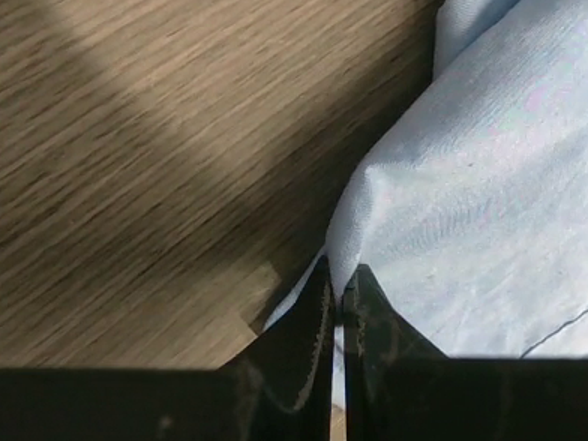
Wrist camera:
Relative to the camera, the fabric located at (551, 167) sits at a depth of 7.0 in.
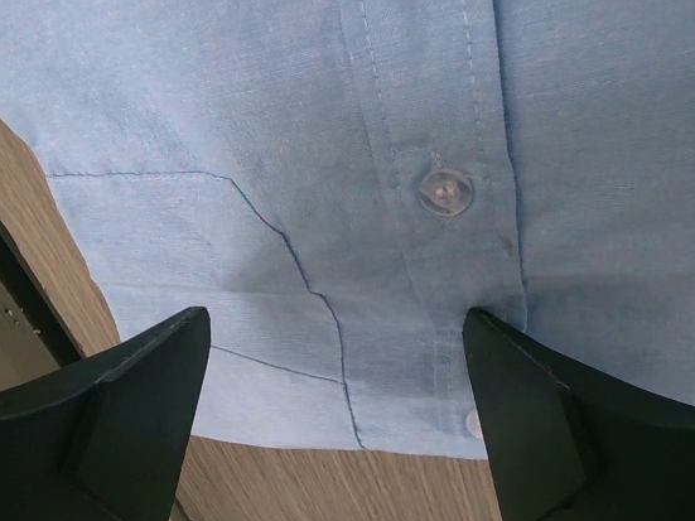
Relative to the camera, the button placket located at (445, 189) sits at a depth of 5.1 in.
